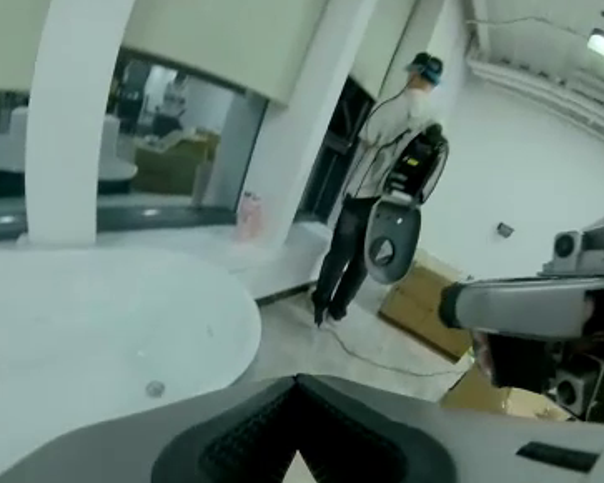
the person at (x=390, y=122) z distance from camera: 115.5 cm
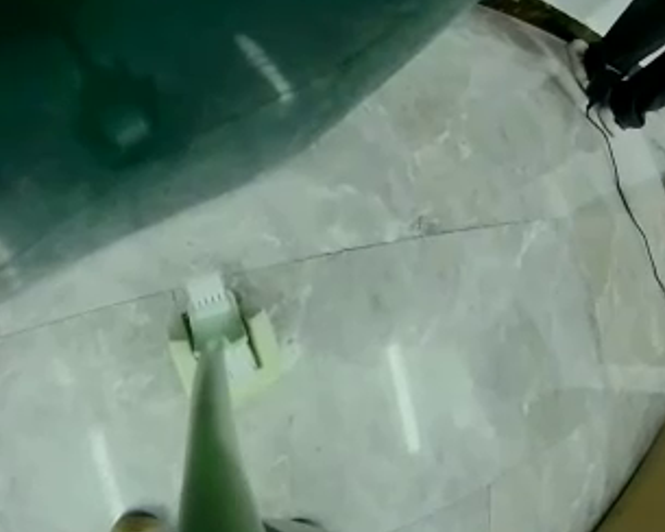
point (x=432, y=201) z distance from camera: 53.8 cm
